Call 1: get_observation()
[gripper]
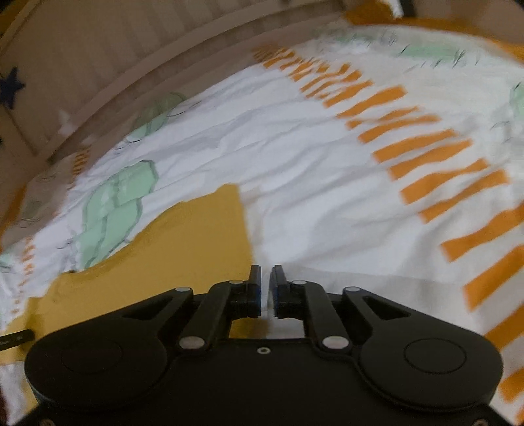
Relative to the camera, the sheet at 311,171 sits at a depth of 0.207 m.
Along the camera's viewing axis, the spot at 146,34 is 0.706 m out.
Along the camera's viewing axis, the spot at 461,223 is 0.110 m out.
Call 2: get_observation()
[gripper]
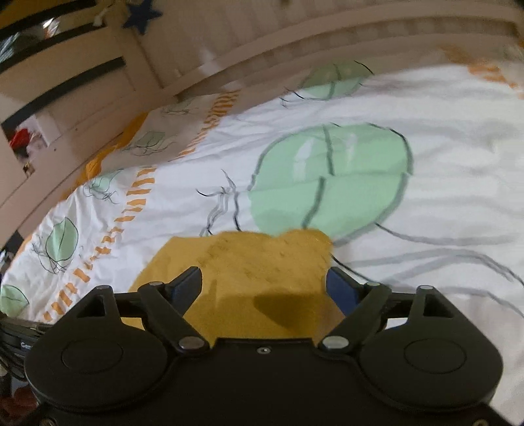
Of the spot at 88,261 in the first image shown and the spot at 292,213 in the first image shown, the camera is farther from the spot at 88,261 in the first image shown.
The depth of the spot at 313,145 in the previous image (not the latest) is 0.228 m.
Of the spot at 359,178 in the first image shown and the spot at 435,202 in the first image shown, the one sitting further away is the spot at 359,178 in the first image shown.
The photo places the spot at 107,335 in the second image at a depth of 0.052 m.
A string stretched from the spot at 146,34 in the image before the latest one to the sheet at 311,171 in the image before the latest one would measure 1.009 m.
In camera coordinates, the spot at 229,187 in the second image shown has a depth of 0.378 m.
